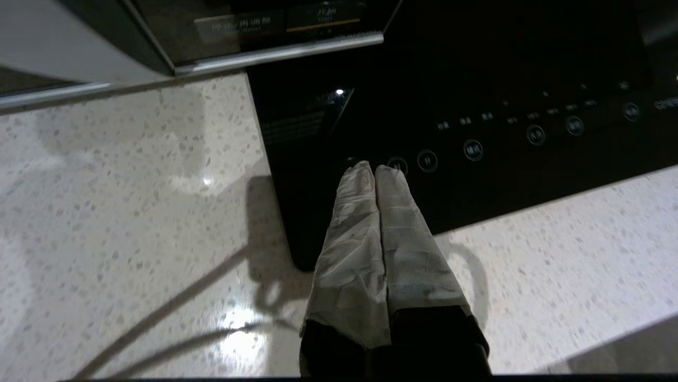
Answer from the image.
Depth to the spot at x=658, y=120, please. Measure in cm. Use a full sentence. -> The spot at x=658, y=120 lies at roughly 24.5 cm from the camera.
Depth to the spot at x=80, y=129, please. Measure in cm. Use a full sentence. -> The spot at x=80, y=129 lies at roughly 18.1 cm from the camera.
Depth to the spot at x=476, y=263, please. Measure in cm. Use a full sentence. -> The spot at x=476, y=263 lies at roughly 20.9 cm from the camera.
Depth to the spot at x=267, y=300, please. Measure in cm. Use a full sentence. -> The spot at x=267, y=300 lies at roughly 19.0 cm from the camera.
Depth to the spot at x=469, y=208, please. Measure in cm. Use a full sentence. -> The spot at x=469, y=208 lies at roughly 20.9 cm from the camera.
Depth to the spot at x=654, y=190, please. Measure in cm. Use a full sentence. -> The spot at x=654, y=190 lies at roughly 24.2 cm from the camera.
